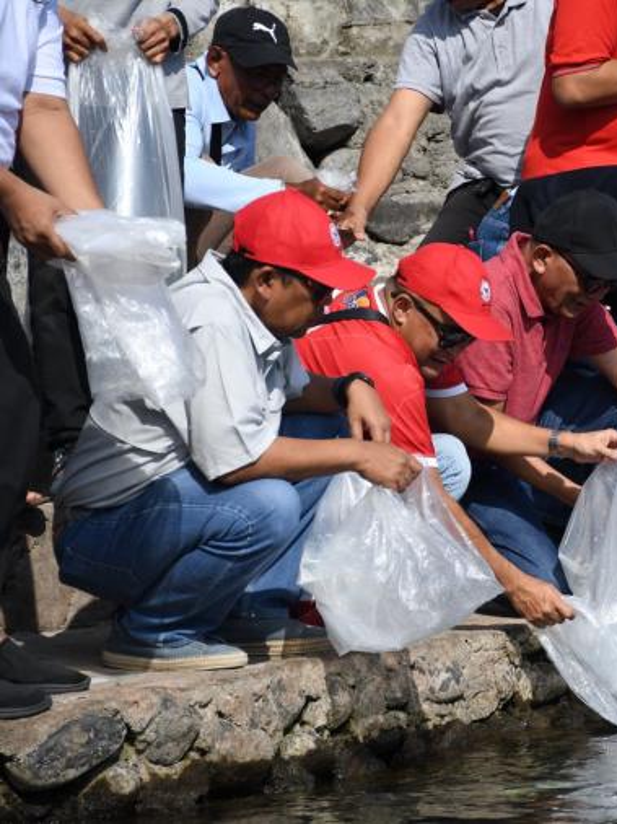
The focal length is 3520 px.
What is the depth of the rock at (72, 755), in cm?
659.7
